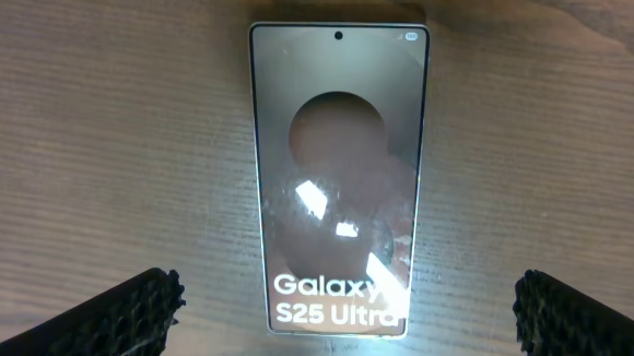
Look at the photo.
Query: how much further forward from the fingertips to the phone at (339, 72)
I need it in centimetres. Reply in plain English.
Result: 8.7 centimeters from the fingertips.
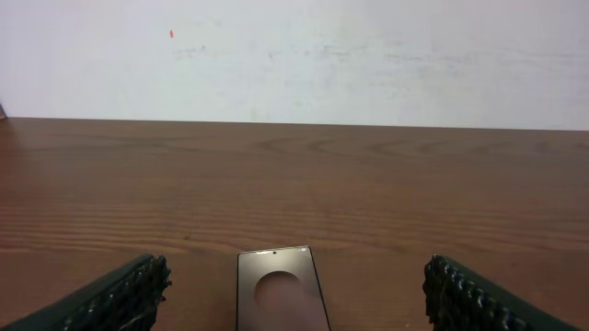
Query: how much further forward from the fingertips to the phone at (281, 306)
I need it in centimetres. Reply in plain English.
Result: 11.1 centimeters from the fingertips.
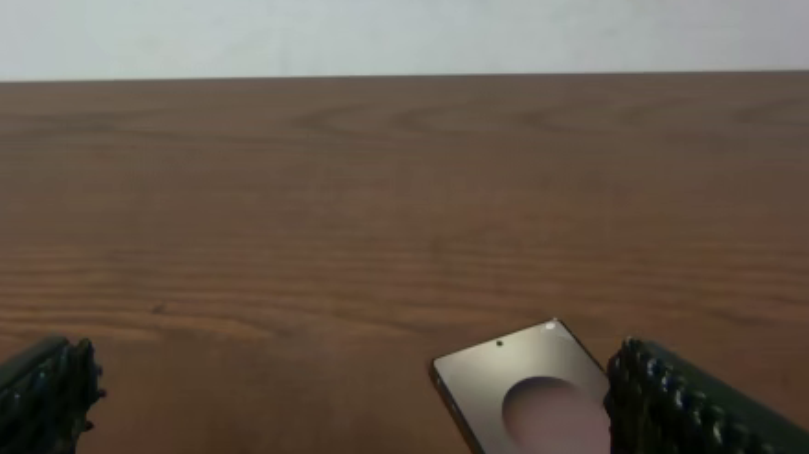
Query: how much further forward from the fingertips to the phone at (519, 383)
I need it in centimetres. Reply in plain English.
Result: 13.8 centimeters from the fingertips.
